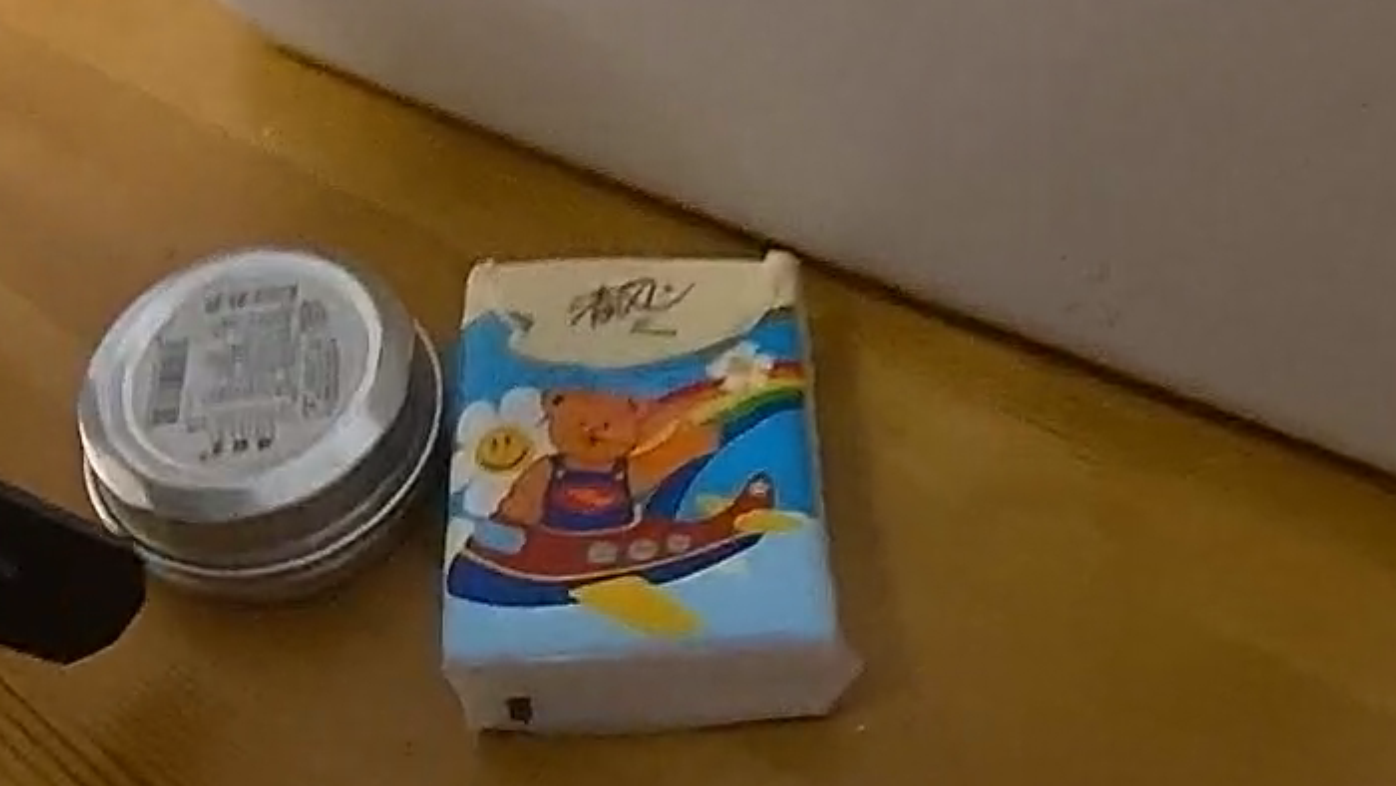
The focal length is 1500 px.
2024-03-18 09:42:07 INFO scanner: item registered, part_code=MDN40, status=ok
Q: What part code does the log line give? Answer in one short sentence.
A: The part code is MDN40.
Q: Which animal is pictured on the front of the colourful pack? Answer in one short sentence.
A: A bear is pictured on it.
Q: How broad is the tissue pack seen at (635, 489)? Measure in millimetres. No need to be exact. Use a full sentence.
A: A gripper closing on the tissue pack seen at (635, 489) needs an opening of about 48 millimetres.
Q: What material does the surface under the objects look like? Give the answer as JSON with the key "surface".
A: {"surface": "wood"}
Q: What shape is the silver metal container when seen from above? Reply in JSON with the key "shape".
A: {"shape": "round"}
